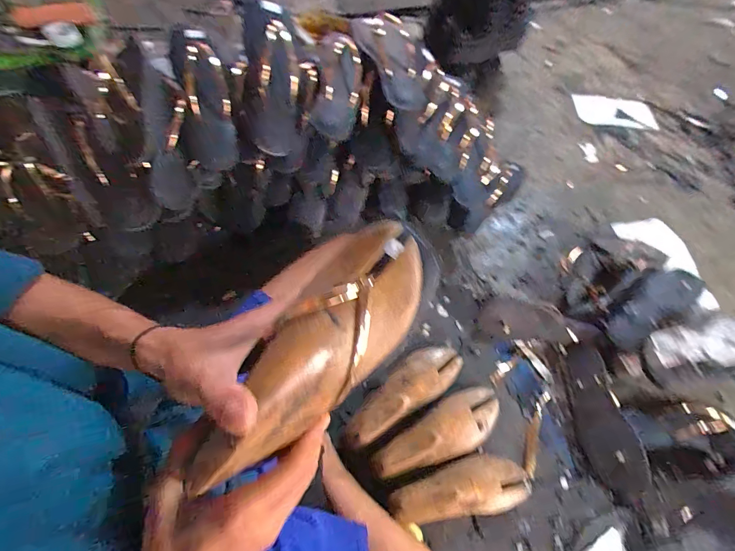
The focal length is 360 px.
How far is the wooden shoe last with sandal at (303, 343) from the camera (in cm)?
25.0
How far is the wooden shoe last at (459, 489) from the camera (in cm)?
54.2
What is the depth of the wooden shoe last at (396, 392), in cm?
60.0
